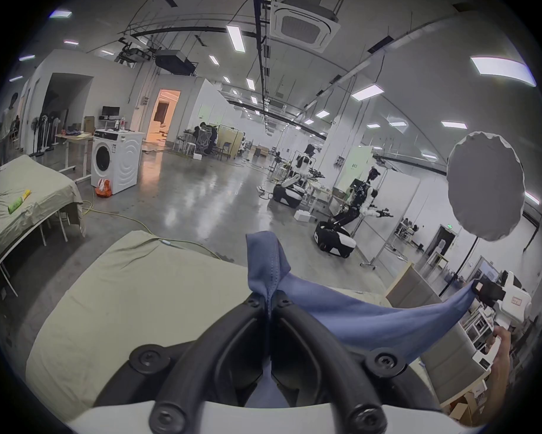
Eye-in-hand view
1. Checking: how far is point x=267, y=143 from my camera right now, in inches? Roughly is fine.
About 283 inches from the camera.
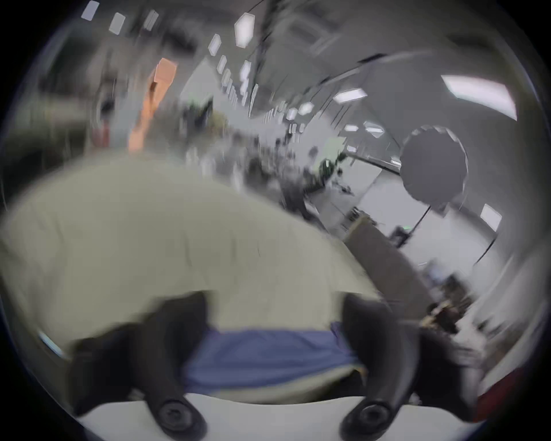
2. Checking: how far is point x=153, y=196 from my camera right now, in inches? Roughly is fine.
About 17 inches from the camera.
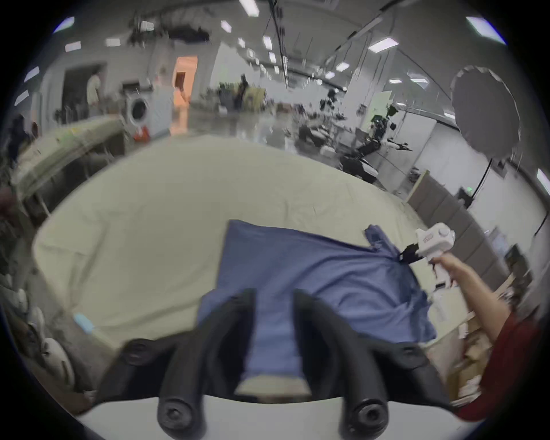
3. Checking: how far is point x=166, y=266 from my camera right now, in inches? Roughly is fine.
About 9 inches from the camera.
